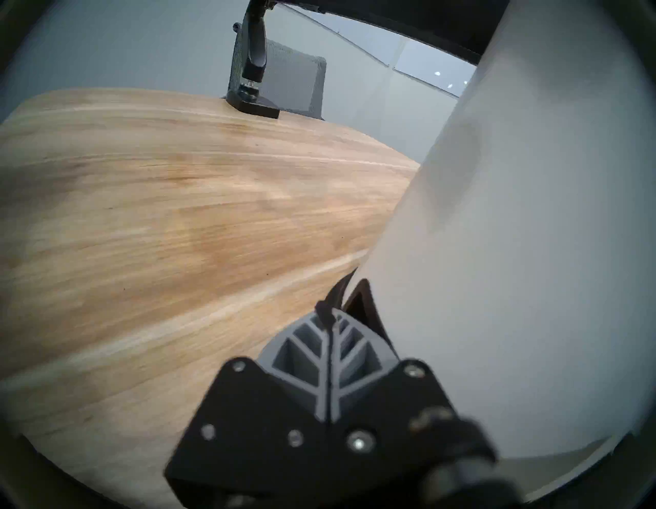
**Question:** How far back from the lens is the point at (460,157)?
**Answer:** 0.077m

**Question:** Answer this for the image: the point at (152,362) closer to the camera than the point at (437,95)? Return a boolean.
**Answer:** True

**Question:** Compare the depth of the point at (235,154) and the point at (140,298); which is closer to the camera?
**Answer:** The point at (140,298)

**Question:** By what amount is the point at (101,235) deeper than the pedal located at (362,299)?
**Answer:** 0.023m

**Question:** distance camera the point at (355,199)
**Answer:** 0.319m

